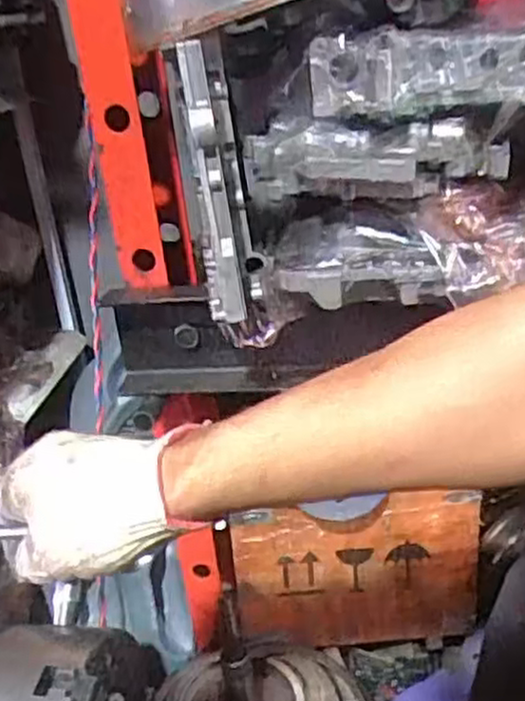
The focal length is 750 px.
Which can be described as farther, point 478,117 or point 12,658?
point 478,117

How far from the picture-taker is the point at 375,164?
535 mm

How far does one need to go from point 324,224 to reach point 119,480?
0.292 meters

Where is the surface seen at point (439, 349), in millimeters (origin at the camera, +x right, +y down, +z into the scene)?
(85, -1, 359)

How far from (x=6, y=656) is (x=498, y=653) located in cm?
33.1

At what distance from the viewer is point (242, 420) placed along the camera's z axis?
38.5 centimetres

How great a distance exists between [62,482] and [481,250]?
336mm

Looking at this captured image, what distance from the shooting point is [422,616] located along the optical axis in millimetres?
885

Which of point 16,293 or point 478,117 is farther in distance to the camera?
point 16,293

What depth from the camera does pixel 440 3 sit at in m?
0.565

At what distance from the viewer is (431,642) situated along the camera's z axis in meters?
0.902

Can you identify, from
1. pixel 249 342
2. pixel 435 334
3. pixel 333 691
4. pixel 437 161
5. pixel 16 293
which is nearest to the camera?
pixel 435 334

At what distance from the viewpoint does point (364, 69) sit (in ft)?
1.799

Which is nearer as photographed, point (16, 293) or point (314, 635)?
point (314, 635)

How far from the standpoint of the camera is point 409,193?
55.5cm

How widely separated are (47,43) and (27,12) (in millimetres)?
189

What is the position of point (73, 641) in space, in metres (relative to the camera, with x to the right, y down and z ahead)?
(-0.100, 0.154, 0.393)

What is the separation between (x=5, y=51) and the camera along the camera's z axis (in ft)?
3.439

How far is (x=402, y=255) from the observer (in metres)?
0.576

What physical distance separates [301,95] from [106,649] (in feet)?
1.376

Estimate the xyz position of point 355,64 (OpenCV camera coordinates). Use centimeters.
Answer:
(6.7, -20.4, 55.1)

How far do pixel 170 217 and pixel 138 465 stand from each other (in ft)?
1.615

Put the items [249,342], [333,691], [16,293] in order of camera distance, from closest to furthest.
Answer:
[249,342], [333,691], [16,293]
